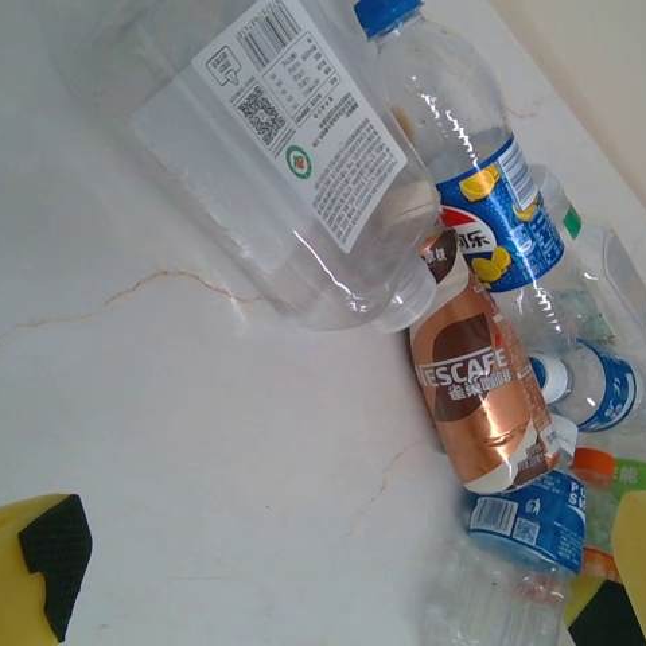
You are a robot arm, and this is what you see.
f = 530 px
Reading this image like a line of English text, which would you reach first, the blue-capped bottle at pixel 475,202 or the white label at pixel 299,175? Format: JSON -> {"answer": "the white label"}
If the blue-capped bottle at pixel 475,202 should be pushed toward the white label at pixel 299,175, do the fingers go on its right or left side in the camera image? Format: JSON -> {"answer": "right"}
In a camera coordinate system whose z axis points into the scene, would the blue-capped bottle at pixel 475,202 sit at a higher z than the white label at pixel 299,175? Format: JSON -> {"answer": "yes"}
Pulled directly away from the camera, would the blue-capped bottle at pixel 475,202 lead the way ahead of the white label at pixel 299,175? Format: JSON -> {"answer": "yes"}
